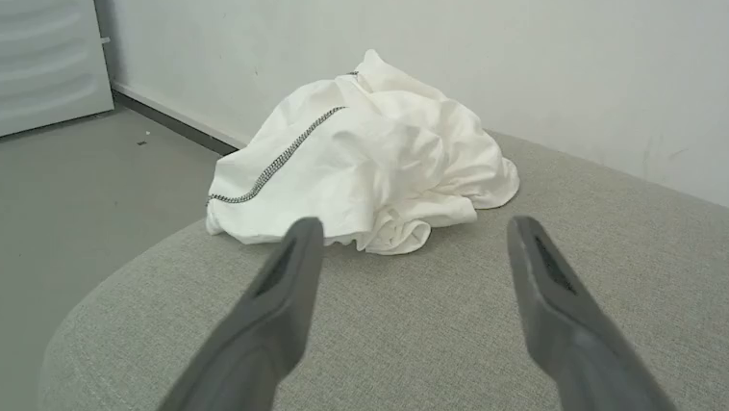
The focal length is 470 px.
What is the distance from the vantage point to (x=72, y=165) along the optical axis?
1208 millimetres

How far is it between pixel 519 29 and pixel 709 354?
1.688 feet

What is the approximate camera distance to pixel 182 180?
1.14 m

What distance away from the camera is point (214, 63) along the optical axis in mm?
1149

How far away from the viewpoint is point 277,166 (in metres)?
0.38

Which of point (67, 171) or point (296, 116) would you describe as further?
point (67, 171)

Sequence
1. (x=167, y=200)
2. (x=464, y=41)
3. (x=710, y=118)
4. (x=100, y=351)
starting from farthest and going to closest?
(x=167, y=200)
(x=464, y=41)
(x=710, y=118)
(x=100, y=351)

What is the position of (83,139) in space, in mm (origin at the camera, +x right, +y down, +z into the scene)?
(-737, -177, 1332)

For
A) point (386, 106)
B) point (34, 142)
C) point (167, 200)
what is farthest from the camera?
point (34, 142)

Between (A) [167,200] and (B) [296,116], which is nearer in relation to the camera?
(B) [296,116]

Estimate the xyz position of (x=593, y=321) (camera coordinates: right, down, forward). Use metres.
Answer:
(0.036, 0.018, 0.072)

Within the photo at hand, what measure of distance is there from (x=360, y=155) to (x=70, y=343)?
0.23 m

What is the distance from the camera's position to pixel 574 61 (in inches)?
24.18

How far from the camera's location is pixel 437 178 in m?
0.36

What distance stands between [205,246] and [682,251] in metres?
0.37

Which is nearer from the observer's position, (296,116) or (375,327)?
(375,327)

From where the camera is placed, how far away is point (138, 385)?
0.30m

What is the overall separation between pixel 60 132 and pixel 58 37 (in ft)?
0.89

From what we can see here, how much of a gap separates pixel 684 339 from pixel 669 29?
42.8 cm

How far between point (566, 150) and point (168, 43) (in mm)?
1033

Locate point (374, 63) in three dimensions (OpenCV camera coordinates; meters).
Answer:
(0.009, -0.138, 0.455)

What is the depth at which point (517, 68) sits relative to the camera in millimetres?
672

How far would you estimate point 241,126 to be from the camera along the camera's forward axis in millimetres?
1194
